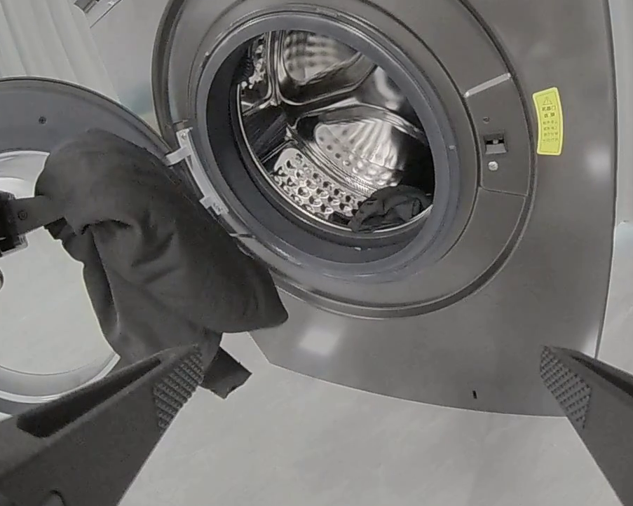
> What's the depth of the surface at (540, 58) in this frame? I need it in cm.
20.2
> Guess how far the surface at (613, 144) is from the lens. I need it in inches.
8.4
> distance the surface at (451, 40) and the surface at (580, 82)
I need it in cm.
10.2
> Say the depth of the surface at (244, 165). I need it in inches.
20.1
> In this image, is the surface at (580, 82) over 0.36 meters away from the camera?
nope
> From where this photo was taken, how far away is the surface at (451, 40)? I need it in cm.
23.1
